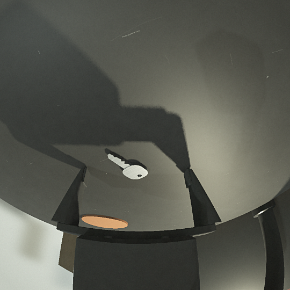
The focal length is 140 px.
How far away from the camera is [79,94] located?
0.070 m

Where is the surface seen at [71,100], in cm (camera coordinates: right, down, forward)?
(-4.4, -2.7, 7.2)

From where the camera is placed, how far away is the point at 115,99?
7.4cm

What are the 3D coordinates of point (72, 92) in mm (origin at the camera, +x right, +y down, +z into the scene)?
(-41, -30, 68)

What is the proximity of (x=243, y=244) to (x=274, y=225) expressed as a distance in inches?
5.35

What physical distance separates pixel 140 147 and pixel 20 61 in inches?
4.05

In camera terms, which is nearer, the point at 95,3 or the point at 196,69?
the point at 95,3

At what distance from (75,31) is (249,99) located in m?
0.110

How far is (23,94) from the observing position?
0.207ft

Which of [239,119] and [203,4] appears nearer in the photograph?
[203,4]

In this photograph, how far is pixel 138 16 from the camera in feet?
0.142

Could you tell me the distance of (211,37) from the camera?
1.92 inches

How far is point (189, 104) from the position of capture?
77 millimetres

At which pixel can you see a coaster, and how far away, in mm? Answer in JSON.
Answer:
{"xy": [104, 221], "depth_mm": 235}

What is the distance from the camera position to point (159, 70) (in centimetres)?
6.3

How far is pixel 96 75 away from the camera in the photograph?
0.063 m

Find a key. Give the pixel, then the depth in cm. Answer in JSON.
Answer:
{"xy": [129, 167], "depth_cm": 11.1}

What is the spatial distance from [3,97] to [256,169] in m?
0.268

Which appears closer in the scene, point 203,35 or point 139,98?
point 203,35
